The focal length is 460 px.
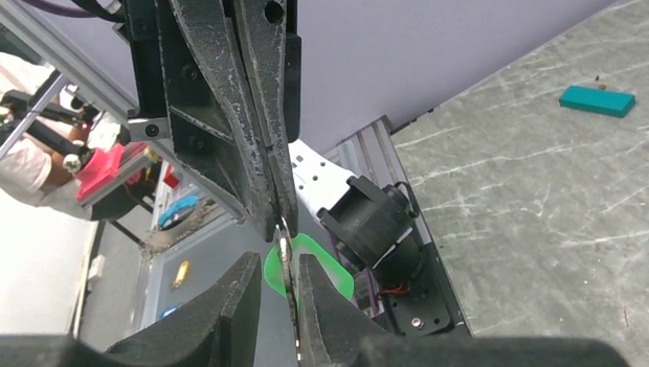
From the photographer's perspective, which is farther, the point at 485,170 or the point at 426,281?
the point at 485,170

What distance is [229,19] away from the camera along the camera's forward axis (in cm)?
16.2

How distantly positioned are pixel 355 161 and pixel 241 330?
0.663 metres

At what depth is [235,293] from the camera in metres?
0.102

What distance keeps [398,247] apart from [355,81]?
1.052 ft

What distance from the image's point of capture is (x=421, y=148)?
2.262ft

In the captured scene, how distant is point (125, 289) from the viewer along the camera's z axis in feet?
7.963

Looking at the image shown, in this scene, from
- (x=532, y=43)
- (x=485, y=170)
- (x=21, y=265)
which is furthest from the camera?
(x=21, y=265)

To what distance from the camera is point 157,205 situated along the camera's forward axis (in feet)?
3.479

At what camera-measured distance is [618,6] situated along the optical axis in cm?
64.9

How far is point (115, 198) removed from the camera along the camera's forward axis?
4.508 feet

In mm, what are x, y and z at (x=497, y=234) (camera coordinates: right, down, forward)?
(198, 59, 531)

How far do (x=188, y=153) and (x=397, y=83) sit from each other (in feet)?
1.935

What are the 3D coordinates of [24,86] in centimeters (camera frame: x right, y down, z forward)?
(-94.7, -30.8, 138.0)

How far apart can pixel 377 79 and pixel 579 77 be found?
0.274m

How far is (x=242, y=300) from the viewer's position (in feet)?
0.324

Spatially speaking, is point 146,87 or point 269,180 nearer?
point 269,180

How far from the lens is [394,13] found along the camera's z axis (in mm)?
664

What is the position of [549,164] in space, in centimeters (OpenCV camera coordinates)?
(26.3, -2.1, 55.3)

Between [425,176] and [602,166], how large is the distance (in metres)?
0.211

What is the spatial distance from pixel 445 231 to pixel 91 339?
2367 millimetres

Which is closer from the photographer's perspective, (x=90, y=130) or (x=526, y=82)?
(x=526, y=82)

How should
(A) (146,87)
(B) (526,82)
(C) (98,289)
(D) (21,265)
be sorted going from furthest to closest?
(C) (98,289), (D) (21,265), (B) (526,82), (A) (146,87)
